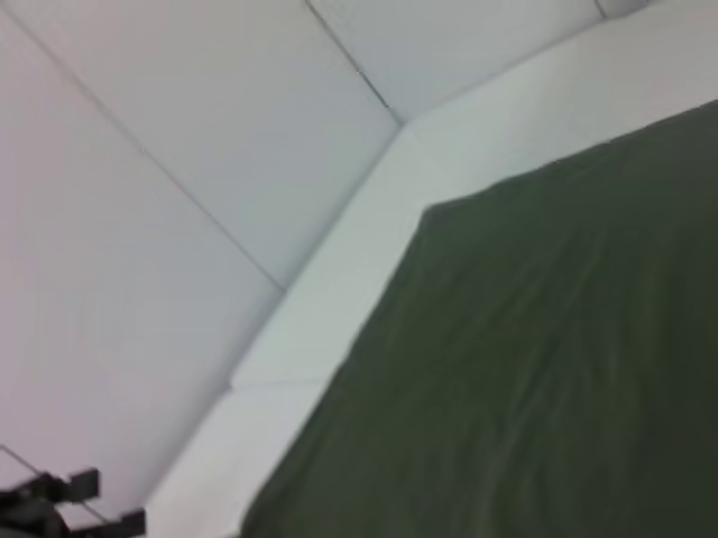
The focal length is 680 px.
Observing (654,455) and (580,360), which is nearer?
(654,455)

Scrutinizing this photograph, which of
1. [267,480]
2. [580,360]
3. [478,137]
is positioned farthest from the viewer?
[478,137]

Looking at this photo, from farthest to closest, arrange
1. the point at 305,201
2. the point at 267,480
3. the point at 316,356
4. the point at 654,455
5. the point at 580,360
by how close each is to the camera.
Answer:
the point at 305,201
the point at 316,356
the point at 267,480
the point at 580,360
the point at 654,455

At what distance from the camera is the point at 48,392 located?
31.83 inches

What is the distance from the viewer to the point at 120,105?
892mm

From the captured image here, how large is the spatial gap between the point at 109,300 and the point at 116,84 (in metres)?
0.281

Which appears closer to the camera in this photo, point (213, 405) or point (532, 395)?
point (532, 395)

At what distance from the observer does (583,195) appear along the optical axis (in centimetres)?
63.8

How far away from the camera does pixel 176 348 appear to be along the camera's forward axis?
910mm

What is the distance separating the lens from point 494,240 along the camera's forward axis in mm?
690

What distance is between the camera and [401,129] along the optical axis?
119.6 cm

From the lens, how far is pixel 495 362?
54.4 cm

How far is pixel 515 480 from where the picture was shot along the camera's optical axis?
17.39 inches

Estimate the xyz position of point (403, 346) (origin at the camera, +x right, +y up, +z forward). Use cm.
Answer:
(3.6, -7.4, 66.1)

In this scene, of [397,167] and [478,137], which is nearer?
[478,137]

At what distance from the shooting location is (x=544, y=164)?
0.740m

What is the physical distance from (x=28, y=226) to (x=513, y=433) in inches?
24.56

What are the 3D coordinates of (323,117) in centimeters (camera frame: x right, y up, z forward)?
(-6.8, 25.0, 110.2)

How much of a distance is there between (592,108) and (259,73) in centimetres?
50.7

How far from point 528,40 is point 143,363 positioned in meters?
0.698

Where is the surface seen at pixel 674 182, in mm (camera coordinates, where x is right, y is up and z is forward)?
(252, 72, 559)

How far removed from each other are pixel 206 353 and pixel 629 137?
0.598 m

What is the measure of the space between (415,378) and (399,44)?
0.656 meters
